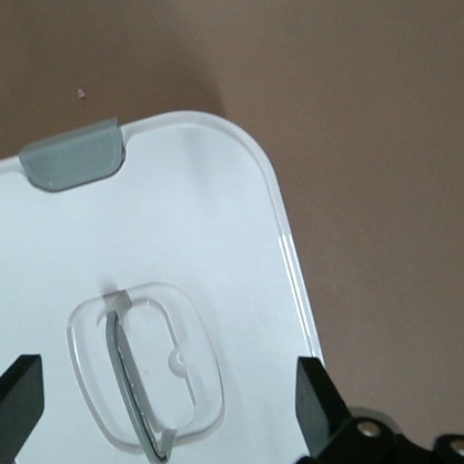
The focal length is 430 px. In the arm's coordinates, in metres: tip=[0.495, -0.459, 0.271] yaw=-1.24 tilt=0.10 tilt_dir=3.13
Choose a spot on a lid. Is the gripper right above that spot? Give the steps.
Lid: at (150, 278)
Going straight down, the gripper lands at: (187, 278)
Offset right in the image ≈ -0.024 m
Offset up in the image ≈ 0.000 m
Image right, in the arm's axes = (cos(yaw), sin(yaw)) = (cos(-1.24), sin(-1.24)) = (0.325, -0.946)
Image up, in the arm's axes = (-sin(yaw), cos(yaw)) = (0.946, 0.325)
Move = offset right * image right + offset up * image up = -0.024 * (0.325, -0.946) + 0.000 * (0.946, 0.325) = (-0.008, 0.023) m
New position = tip + move = (0.495, -0.459) + (-0.008, 0.023) = (0.487, -0.436) m
Distance to move = sqrt((-0.008)^2 + 0.023^2) = 0.024 m
Lined up (within 0.02 m)? 0.024 >= 0.02, so no
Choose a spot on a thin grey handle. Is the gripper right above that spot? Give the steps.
Thin grey handle: at (157, 451)
Going straight down, the gripper lands at: (187, 278)
Offset right in the image ≈ -0.021 m
Offset up in the image ≈ -0.110 m
Image right, in the arm's axes = (cos(yaw), sin(yaw)) = (cos(-1.24), sin(-1.24)) = (0.325, -0.946)
Image up, in the arm's axes = (-sin(yaw), cos(yaw)) = (0.946, 0.325)
Move = offset right * image right + offset up * image up = -0.021 * (0.325, -0.946) + (-0.110) * (0.946, 0.325) = (-0.111, -0.016) m
New position = tip + move = (0.495, -0.459) + (-0.111, -0.016) = (0.384, -0.475) m
Distance to move = sqrt((-0.111)^2 + (-0.016)^2) = 0.112 m
Lined up (within 0.02 m)? 0.112 >= 0.02, so no
